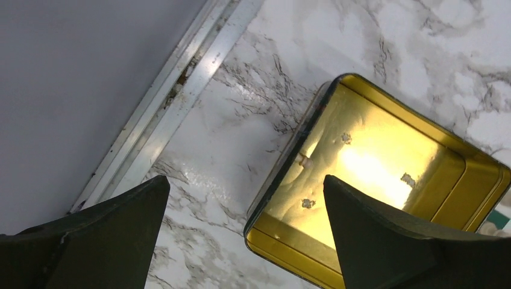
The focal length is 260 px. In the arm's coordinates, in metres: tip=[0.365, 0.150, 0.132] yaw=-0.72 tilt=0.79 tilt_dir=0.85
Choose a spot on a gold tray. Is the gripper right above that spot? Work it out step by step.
Gold tray: pixel (364, 141)
Where the gripper would land: (249, 156)
Error right in the picture ≈ 0.116 m
Error up in the picture ≈ 0.017 m
Picture right, in the arm's axes = (cos(yaw), sin(yaw)) = (cos(-0.72), sin(-0.72)) = (0.752, -0.659)
Picture up, in the arm's axes = (-sin(yaw), cos(yaw)) = (0.659, 0.752)
Move = error right * picture right + error up * picture up = 0.116 * (0.752, -0.659) + 0.017 * (0.659, 0.752) = (0.098, -0.064) m
Goal = tip + move = (0.365, 0.150) + (0.098, -0.064) = (0.463, 0.086) m
Length of the move = sqrt(0.098^2 + (-0.064)^2) = 0.117 m
Lined up (within 0.02 m)? 0.117 >= 0.02, so no
